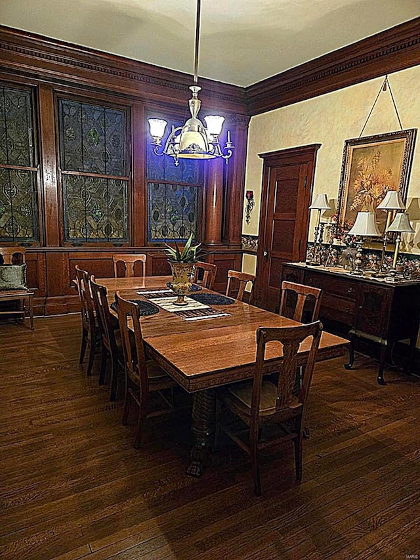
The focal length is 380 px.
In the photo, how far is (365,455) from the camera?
7.75 ft

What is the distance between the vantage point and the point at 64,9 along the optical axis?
3623 mm

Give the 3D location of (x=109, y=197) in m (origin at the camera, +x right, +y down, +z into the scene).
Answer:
(-1.44, -1.17, 5.38)

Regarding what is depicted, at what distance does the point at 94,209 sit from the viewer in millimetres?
5312

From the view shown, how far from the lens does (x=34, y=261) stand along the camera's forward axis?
195 inches

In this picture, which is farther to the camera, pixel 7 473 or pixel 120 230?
pixel 120 230

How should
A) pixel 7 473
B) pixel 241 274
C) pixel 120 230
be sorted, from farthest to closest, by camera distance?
pixel 120 230 → pixel 241 274 → pixel 7 473

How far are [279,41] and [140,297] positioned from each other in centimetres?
319

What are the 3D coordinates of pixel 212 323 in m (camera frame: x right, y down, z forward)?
(0.02, 0.30, 2.60)

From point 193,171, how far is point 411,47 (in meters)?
3.28

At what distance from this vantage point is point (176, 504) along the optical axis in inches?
75.1

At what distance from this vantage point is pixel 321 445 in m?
2.45

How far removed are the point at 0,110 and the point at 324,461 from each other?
5.09m

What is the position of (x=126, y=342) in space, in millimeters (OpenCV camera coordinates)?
(-523, 390, 2348)

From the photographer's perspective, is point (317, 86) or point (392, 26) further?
point (317, 86)

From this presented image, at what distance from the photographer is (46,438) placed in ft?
7.91

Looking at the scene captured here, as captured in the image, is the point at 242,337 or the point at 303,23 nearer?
the point at 242,337

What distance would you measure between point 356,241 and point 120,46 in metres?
3.59

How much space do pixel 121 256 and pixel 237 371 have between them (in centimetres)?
276

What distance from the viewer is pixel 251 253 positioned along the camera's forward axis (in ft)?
20.0

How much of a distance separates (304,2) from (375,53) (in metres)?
1.11

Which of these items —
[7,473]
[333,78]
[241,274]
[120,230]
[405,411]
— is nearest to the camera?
[7,473]

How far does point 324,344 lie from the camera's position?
7.41 feet
